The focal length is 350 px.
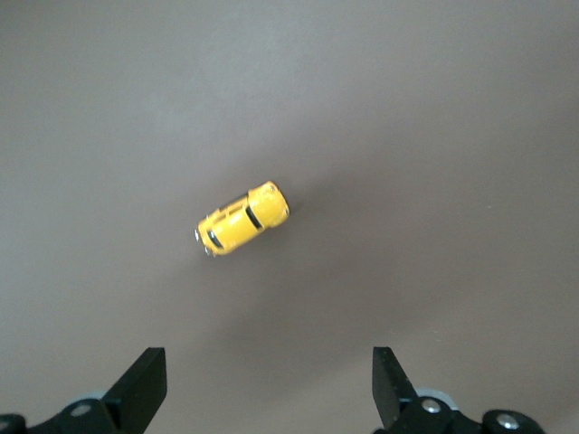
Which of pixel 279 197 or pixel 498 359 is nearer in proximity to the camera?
pixel 279 197

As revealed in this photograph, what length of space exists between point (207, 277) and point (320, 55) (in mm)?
287

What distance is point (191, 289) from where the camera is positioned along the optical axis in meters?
0.44

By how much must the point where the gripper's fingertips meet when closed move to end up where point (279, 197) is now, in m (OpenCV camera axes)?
(-0.004, -0.088, 0.224)

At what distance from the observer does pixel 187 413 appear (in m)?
0.49

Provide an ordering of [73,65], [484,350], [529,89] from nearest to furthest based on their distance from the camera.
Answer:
[73,65]
[529,89]
[484,350]

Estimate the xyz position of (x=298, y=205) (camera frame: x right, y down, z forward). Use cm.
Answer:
(0.7, -1.8, 41.7)

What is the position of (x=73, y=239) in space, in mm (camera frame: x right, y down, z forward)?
(-254, 21, 405)

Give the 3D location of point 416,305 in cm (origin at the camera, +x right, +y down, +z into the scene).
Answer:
(16.6, 11.3, 46.8)

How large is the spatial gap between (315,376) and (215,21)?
0.45 metres

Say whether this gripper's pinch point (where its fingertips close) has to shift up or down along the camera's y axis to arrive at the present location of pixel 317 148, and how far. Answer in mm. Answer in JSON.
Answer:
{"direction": "up", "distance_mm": 144}

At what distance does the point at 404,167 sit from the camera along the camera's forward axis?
1.357ft

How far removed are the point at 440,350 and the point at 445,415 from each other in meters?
0.44

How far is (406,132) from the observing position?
1.318 feet

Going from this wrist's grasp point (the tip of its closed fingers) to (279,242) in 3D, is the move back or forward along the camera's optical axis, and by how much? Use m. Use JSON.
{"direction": "forward", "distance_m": 0.264}

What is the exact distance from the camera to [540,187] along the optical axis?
0.43 m

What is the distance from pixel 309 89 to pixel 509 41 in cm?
22.7

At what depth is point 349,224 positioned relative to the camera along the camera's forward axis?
0.43 m

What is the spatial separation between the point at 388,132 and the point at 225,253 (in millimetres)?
239

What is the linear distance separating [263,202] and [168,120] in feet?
0.45

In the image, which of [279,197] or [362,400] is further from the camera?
[362,400]

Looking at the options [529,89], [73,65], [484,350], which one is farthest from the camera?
[484,350]

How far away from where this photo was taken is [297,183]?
409mm

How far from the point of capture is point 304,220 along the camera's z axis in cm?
42.3

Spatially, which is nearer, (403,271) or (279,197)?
(279,197)

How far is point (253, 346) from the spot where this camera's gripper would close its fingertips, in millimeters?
322

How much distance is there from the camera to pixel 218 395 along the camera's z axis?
0.48 metres
